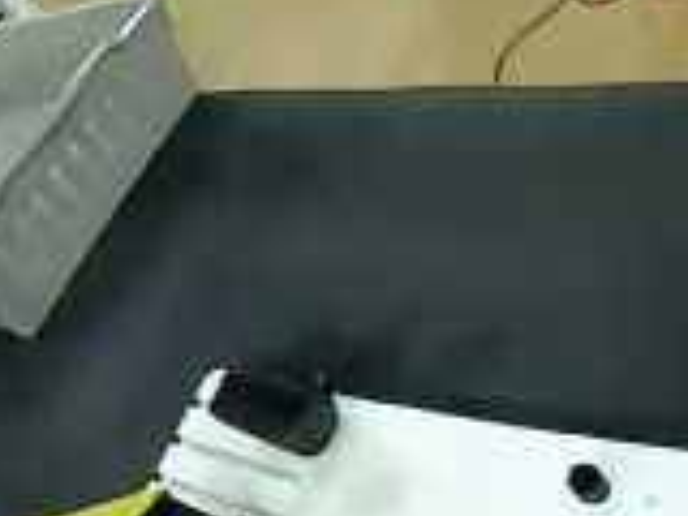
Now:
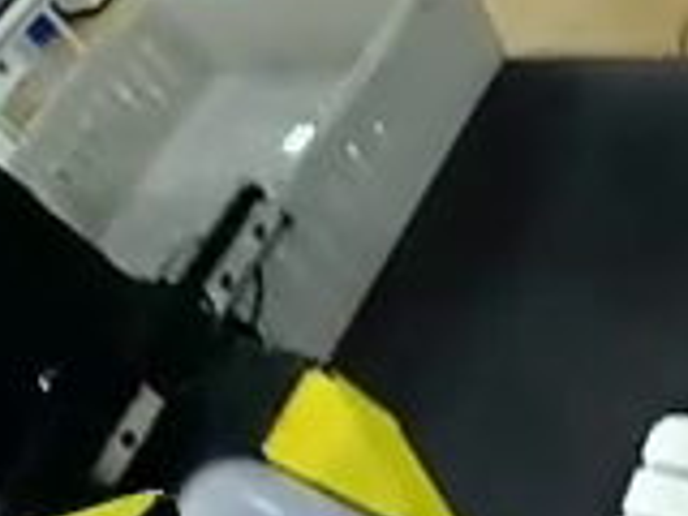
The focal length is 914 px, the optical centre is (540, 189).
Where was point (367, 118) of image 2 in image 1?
[66, 142]
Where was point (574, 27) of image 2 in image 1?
[403, 57]
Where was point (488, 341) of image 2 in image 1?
[134, 315]
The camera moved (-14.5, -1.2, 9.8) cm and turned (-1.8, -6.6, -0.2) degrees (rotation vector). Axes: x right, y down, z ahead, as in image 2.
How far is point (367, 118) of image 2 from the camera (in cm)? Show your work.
Match in image 1: (66, 142)
Lens distortion: too large to triangulate
Depth by eye ≈ 42.7 cm
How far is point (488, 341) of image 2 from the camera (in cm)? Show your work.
Match in image 1: (134, 315)
Lens distortion: too large to triangulate
Depth by eye ≈ 38.5 cm
